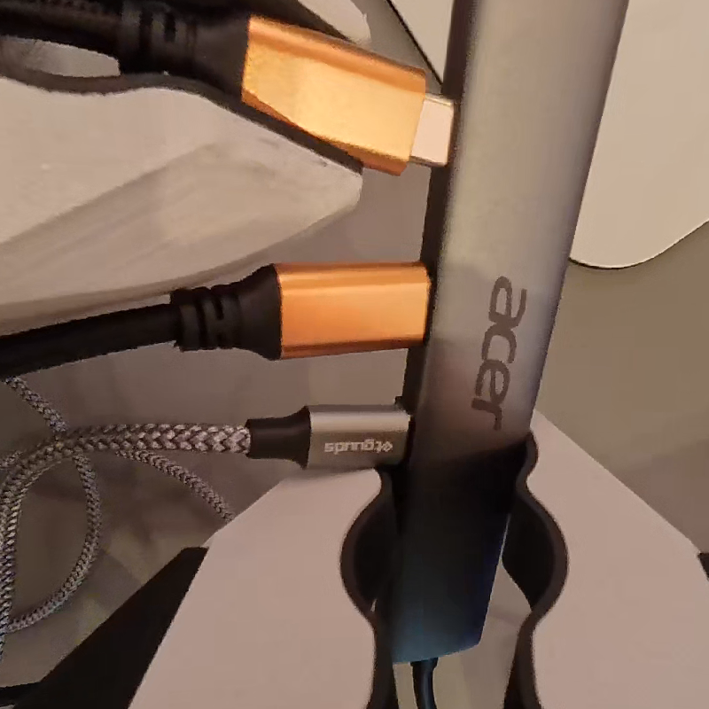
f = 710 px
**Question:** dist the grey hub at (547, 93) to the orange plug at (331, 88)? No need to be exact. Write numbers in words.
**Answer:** Twenty-eight millimetres

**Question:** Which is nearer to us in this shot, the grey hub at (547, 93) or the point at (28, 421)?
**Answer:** The grey hub at (547, 93)

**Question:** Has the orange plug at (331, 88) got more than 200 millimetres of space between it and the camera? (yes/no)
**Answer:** No

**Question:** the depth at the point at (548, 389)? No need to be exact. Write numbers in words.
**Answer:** Two hundred eighteen millimetres

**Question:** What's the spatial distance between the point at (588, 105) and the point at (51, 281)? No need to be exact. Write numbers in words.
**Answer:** Sixty-eight millimetres

